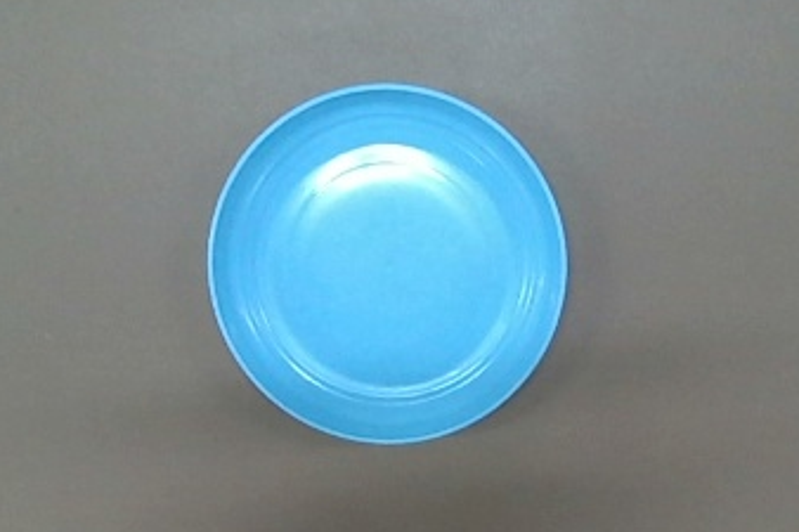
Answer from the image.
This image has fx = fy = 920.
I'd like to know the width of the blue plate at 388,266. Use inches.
7.7 inches.
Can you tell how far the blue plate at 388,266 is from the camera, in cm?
52.0 centimeters.
